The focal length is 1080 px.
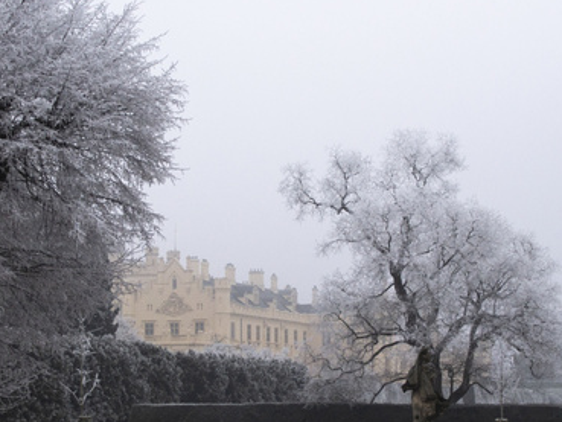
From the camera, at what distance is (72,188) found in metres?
13.6

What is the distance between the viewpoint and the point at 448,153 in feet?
127

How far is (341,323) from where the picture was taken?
3558cm

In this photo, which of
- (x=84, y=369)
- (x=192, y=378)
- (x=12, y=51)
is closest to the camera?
(x=12, y=51)

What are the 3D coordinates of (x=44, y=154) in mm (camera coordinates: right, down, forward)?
(-2925, -696, 13415)

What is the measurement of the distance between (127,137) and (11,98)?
152cm

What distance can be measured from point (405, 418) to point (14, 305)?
21503 millimetres

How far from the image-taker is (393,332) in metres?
35.2

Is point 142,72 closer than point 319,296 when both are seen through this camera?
Yes

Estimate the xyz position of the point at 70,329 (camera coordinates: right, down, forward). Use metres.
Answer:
(-2.92, 1.66, 15.00)

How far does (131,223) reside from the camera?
14.4m

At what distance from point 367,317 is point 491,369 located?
620 centimetres

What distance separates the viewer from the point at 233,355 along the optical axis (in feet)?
144

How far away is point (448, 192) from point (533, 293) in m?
5.70

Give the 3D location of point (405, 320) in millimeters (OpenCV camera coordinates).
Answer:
(4098, 3599, 35172)

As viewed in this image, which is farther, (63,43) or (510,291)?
(510,291)

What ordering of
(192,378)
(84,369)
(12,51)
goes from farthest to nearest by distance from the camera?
(192,378) → (84,369) → (12,51)

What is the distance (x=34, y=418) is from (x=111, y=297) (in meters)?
16.7

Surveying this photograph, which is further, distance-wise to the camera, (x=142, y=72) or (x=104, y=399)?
(x=104, y=399)

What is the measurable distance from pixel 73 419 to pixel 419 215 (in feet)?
42.2

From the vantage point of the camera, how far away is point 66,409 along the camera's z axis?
32.0m

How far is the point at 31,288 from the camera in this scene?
13.8 m

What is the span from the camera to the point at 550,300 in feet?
113
